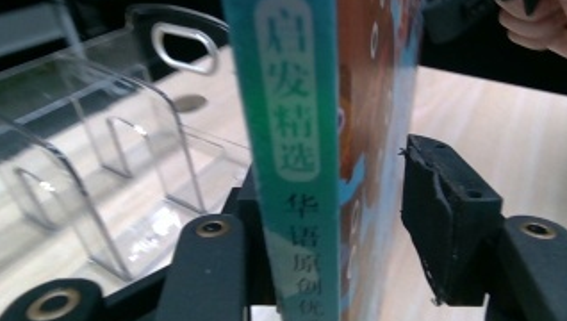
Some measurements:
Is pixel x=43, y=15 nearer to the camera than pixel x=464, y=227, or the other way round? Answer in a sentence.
Pretty sure it's pixel x=464, y=227.
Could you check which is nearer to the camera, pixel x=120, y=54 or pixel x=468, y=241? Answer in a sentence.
Pixel x=468, y=241 is closer.
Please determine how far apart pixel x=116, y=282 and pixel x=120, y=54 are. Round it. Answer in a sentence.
I'd say 21 centimeters.
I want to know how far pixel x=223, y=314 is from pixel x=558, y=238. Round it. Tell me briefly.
6 centimeters
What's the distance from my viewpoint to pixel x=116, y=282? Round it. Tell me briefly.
About 30 centimeters.
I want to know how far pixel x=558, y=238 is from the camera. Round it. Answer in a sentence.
Its depth is about 6 centimeters.
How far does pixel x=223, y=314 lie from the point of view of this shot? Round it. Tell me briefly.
5 centimeters from the camera.
